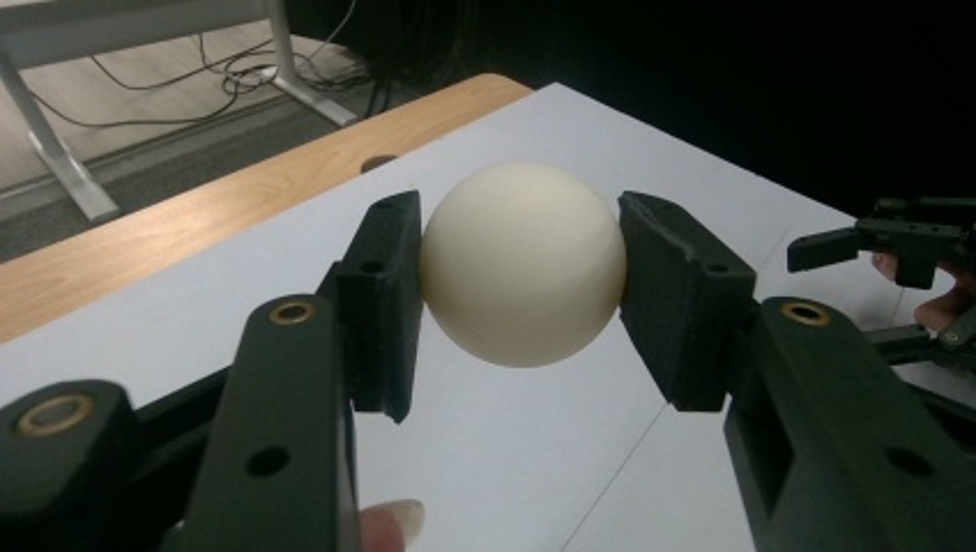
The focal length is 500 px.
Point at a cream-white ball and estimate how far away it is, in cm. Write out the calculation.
Pixel: (523, 265)
Opposite edges: (522, 164), (522, 366)
Size in pixels = 366 - 164 = 202 px
True size ≈ 4.4 cm
Depth = focal length × true size / size in pixels = 500 × 4.4 / 202 = 10.9 cm
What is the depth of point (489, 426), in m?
0.275
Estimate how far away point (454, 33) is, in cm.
152.6
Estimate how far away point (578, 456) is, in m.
0.269
